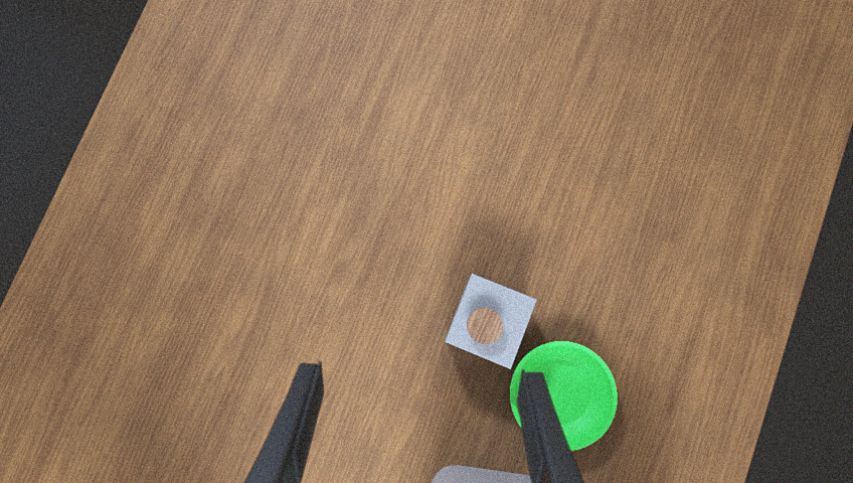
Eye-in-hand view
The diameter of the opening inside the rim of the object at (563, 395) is 8.6 cm.
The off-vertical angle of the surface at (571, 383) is 90 deg.
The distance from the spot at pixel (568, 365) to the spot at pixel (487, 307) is 11.2 cm.
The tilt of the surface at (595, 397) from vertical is 51 deg.
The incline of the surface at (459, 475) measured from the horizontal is 90 deg.
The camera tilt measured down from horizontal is 82 deg.
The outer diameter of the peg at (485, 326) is 2.9 cm.
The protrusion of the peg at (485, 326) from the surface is 1.1 cm.
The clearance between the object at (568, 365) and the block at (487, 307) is 1.0 cm.
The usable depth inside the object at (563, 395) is 2.0 cm.
